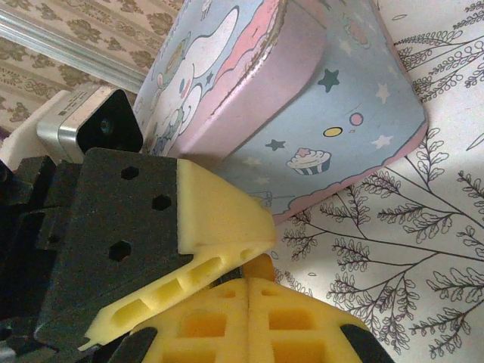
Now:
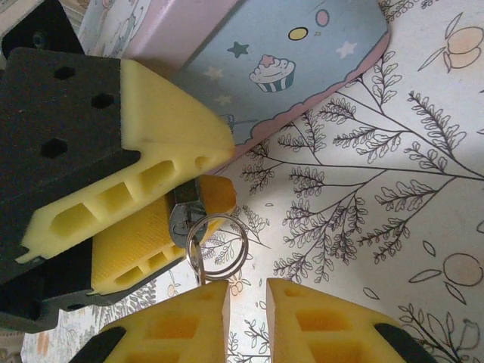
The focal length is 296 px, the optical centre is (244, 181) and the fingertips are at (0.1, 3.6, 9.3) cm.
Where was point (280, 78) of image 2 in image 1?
[316, 164]
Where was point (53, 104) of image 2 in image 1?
[120, 205]
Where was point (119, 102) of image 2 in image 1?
[175, 205]
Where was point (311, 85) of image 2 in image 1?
[347, 169]
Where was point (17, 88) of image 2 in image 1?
[92, 187]
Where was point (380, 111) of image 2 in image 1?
[427, 189]
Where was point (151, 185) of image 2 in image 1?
[200, 276]
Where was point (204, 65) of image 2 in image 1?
[244, 156]
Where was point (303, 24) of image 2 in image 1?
[337, 125]
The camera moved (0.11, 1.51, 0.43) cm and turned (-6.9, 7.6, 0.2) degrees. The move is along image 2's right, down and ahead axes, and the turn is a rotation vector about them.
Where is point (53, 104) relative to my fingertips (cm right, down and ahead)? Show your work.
Match in image 1: (120, 205)
Lens distortion: small
Without the rotation = (120, 205) rotated by (6.9, -7.6, -0.2) degrees = (71, 170)
Parallax in y = 170 − 104 = 66 px
Pixels from centre = 170 − 181 = -11 px
Depth = (focal length × move down − pixels from centre × move ahead) ÷ parallax = (296 × 1.51 − (-11) × 0.43) ÷ 66 = (446.96 − (-4.73)) ÷ 66 = 451.69 ÷ 66 = 6.8 cm
Right of the camera = (x − centre x) × depth ÷ focal length = (53 − 244) × 6.8 ÷ 296 = -4.4 cm
Down from the camera = (y − centre y) × depth ÷ focal length = (104 − 181) × 6.8 ÷ 296 = -1.8 cm
Offset = (right, down, depth) − fingertips = (-4.4, -1.8, 6.8) − (0.1, 3.6, 9.3) = (-4.5, -5.4, -2.5) cm
Would closing now pinch that exact spot? no
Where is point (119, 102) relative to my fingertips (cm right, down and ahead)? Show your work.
Match in image 1: (175, 205)
Lens distortion: small
Without the rotation = (175, 205) rotated by (6.9, -7.6, -0.2) degrees = (132, 170)
Parallax in y = 170 − 102 = 68 px
Pixels from centre = 170 − 181 = -11 px
Depth = (focal length × move down − pixels from centre × move ahead) ÷ parallax = (296 × 1.51 − (-11) × 0.43) ÷ 68 = (446.96 − (-4.73)) ÷ 68 = 451.69 ÷ 68 = 6.6 cm
Right of the camera = (x − centre x) × depth ÷ focal length = (119 − 244) × 6.6 ÷ 296 = -2.8 cm
Down from the camera = (y − centre y) × depth ÷ focal length = (102 − 181) × 6.6 ÷ 296 = -1.8 cm
Offset = (right, down, depth) − fingertips = (-2.8, -1.8, 6.6) − (0.1, 3.6, 9.3) = (-2.9, -5.4, -2.7) cm
Would closing now pinch that exact spot? no
